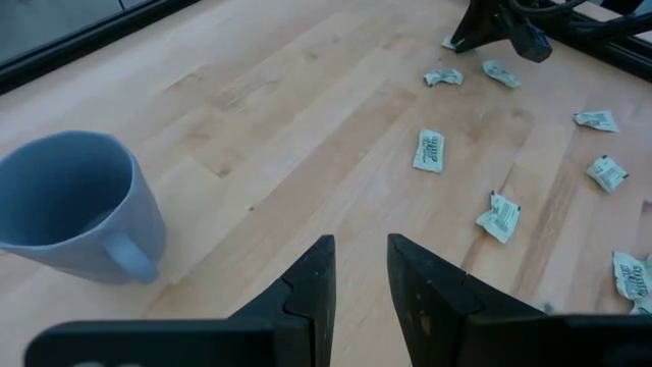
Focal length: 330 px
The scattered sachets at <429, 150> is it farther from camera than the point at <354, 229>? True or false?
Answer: True.
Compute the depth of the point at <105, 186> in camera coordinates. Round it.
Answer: 0.26 metres.
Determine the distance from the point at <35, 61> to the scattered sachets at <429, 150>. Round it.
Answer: 0.45 metres.
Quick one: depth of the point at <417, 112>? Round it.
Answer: 0.41 metres.
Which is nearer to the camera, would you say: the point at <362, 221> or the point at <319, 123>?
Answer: The point at <362, 221>.
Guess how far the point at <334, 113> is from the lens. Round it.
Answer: 0.39 metres.
